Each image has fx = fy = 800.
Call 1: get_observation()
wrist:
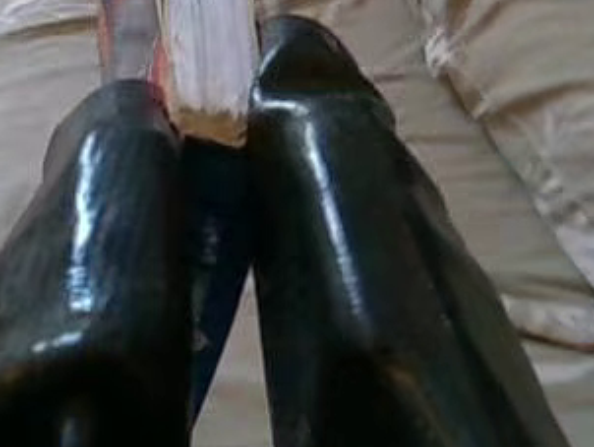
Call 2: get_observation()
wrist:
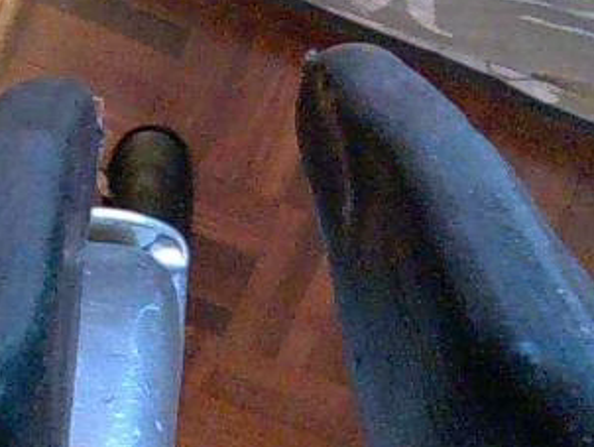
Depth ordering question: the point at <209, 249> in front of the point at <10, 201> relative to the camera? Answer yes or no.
No

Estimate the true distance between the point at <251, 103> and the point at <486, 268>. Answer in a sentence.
The distance of the point at <251, 103> from the point at <486, 268> is about 24.2 in.

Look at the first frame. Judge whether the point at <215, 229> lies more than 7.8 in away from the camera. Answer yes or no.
No

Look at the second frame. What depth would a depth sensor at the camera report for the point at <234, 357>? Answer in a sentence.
Looking through the camera, the point at <234, 357> is about 27.8 in away.

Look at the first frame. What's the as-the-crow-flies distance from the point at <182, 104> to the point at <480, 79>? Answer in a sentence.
The point at <480, 79> lies at a distance from the point at <182, 104> of about 21.4 in.

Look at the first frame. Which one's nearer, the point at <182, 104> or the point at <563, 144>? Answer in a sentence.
Looking at the point at <182, 104> and the point at <563, 144>, the camera sits closer to the point at <182, 104>.

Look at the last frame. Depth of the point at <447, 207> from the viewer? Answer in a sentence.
Relative to the camera, the point at <447, 207> sits at a depth of 2.6 in.

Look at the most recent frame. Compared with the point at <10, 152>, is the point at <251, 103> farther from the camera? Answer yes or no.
Yes

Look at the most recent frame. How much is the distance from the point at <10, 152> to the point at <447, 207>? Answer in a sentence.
Measured in 3D, the distance from the point at <10, 152> to the point at <447, 207> is 1.5 in.

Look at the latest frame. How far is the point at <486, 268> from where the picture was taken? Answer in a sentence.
The distance from the camera to the point at <486, 268> is 2.5 in.

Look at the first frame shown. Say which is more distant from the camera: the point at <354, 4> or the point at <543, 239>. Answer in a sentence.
Of the point at <354, 4> and the point at <543, 239>, the one with the larger depth is the point at <354, 4>.

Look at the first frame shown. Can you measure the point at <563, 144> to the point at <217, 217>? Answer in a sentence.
Taking depth into account, the point at <563, 144> and the point at <217, 217> are 18.8 in apart.

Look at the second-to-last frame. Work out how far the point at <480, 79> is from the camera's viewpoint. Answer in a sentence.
The estimated depth of the point at <480, 79> from the camera is 23.4 in.

